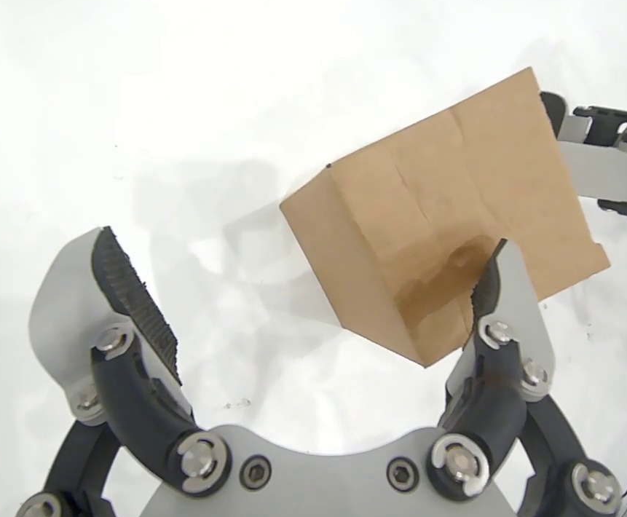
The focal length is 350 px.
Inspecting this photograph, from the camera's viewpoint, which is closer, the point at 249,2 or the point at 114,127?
the point at 114,127

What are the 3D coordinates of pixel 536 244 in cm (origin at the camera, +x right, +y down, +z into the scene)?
(8.0, -0.5, 12.1)

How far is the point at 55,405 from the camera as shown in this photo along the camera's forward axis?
0.527 feet

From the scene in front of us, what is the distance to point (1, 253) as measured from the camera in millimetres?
154

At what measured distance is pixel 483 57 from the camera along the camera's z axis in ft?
0.783

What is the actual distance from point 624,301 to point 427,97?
0.244 metres

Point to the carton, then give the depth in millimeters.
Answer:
(450,196), 114 millimeters

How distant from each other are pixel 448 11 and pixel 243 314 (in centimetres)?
25.0

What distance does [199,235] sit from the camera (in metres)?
0.180

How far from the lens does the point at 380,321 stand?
14.7cm

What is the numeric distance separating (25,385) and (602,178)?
267mm

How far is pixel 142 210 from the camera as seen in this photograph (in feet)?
0.564

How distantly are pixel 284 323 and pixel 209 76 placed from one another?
5.52 inches

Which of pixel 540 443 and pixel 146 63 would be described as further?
pixel 146 63

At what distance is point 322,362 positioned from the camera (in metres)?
0.199

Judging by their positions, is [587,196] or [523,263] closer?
[523,263]

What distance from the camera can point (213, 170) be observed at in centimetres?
18.2

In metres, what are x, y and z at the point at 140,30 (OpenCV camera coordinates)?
(-0.091, -0.118, 0.171)
